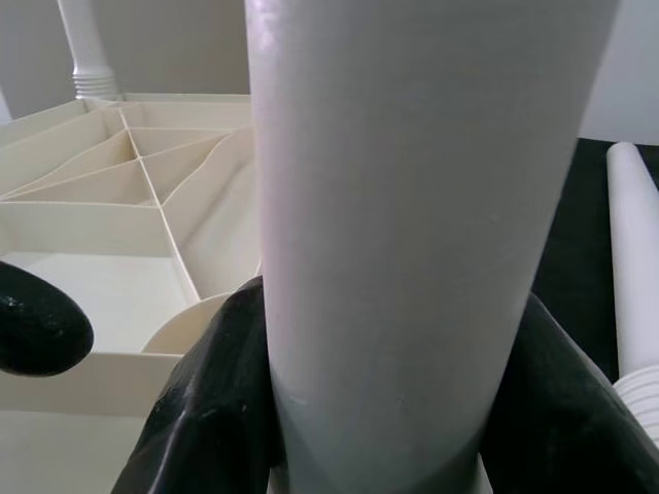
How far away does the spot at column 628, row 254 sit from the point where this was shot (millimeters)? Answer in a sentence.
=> The camera is separated from the spot at column 628, row 254 by 251 mm.
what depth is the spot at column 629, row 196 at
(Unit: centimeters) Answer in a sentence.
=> The spot at column 629, row 196 sits 31.8 cm from the camera.
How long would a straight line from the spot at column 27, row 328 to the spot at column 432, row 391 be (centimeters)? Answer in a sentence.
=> The spot at column 27, row 328 and the spot at column 432, row 391 sit about 9.6 cm from each other.
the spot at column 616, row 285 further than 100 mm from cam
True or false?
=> True
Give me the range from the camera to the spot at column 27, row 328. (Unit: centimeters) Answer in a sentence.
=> Looking through the camera, the spot at column 27, row 328 is about 9.7 cm away.
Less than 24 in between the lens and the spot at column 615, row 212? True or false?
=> True
